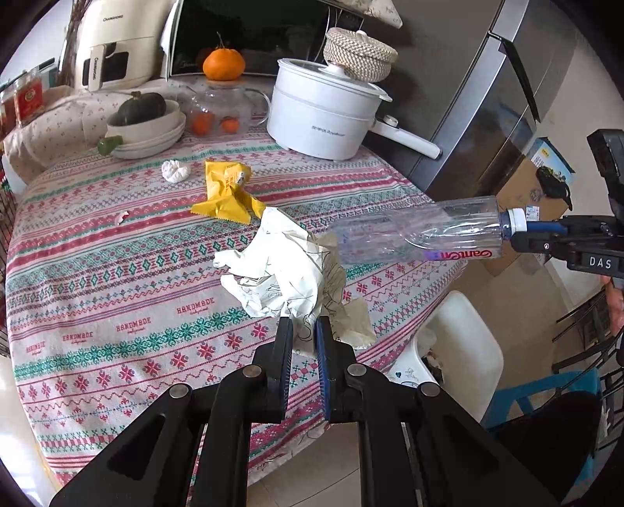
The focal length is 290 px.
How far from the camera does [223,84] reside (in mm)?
346

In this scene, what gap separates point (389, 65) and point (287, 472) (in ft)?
2.958

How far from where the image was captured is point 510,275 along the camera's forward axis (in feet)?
3.872

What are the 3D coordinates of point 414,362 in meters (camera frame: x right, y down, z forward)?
(0.168, 0.151, 0.325)

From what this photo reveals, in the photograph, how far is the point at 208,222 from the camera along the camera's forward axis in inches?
11.76

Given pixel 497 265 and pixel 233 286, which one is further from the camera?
pixel 497 265

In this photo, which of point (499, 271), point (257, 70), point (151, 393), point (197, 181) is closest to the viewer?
point (151, 393)

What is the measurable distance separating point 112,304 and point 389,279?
349 millimetres

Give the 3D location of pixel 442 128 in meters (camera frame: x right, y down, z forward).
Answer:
(0.363, -0.357, 0.495)

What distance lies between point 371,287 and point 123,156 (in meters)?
0.463

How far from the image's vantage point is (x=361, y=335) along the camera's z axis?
0.129 metres

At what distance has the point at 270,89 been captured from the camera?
0.494m

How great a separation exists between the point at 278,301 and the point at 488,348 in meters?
0.524

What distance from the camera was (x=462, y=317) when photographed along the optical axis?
17.41 inches

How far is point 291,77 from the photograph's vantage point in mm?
339

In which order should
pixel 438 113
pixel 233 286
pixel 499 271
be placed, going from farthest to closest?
pixel 499 271, pixel 438 113, pixel 233 286

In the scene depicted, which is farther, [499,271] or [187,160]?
[499,271]

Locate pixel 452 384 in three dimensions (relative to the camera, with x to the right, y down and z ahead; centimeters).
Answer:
(37.0, 30.3, 47.4)

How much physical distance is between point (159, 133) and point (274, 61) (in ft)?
1.112

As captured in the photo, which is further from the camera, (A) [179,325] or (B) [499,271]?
(B) [499,271]

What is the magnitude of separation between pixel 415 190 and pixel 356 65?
32.3 cm

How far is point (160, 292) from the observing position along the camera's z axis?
0.222 m

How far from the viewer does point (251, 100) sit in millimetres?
409
